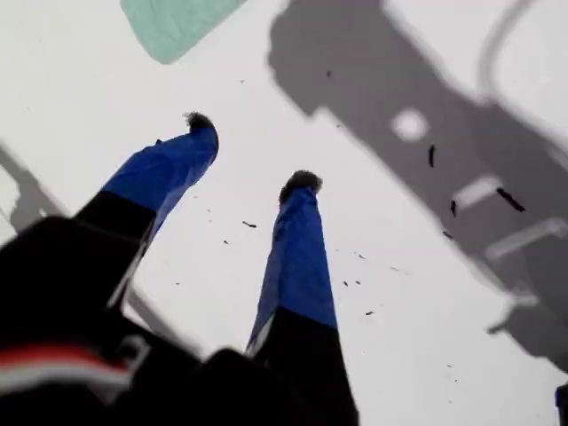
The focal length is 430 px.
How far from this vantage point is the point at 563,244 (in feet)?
0.663

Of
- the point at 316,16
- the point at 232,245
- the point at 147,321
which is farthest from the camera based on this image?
the point at 147,321

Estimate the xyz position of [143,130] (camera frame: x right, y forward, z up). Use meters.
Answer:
(-0.096, 0.306, 0.058)

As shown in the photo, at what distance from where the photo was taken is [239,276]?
0.334 metres

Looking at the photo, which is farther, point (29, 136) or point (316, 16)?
point (29, 136)

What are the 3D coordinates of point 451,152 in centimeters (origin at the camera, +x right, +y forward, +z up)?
(8.0, 20.7, 2.9)

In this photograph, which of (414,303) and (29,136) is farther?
(29,136)

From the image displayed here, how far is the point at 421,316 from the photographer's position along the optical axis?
0.266m

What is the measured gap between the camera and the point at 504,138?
192mm

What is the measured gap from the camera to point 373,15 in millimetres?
194

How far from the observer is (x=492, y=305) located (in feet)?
0.781

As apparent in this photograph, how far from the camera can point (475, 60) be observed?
18.3cm

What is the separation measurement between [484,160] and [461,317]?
9.9 centimetres

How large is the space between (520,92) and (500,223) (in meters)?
0.063

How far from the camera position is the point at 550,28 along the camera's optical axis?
0.541 ft

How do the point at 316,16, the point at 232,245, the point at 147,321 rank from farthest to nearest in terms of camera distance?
the point at 147,321, the point at 232,245, the point at 316,16

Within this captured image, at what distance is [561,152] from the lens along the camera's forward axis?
0.602ft

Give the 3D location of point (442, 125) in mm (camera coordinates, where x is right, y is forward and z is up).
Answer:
(75, 203, 41)

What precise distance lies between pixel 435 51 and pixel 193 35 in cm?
13.3

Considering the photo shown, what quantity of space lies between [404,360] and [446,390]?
32 mm

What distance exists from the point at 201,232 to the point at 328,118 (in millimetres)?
147

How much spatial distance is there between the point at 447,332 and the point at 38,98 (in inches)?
13.55

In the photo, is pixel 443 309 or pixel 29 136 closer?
pixel 443 309
